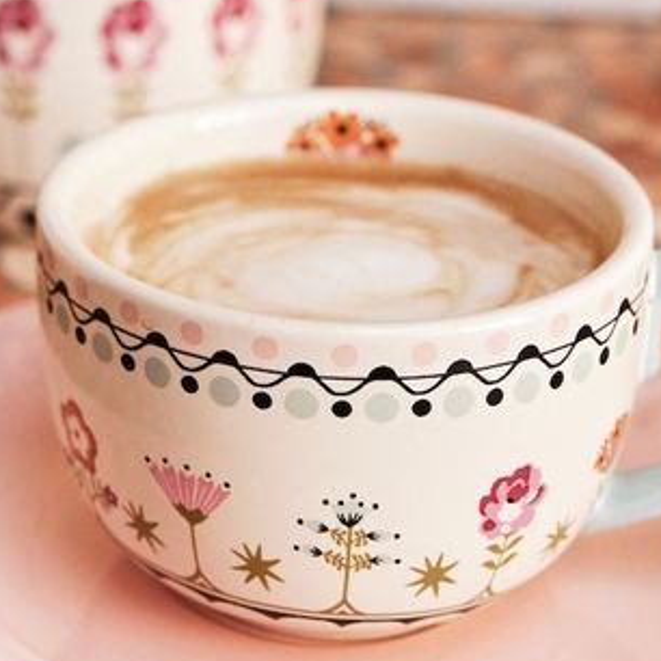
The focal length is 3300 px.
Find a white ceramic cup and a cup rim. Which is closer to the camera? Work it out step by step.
White ceramic cup: at (81, 9), depth ≈ 69.6 cm
Cup rim: at (305, 109), depth ≈ 58.8 cm
Compare the depths: 58.8 < 69.6
Answer: cup rim
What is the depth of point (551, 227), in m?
0.566
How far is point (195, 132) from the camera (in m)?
0.581
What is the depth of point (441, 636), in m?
0.548
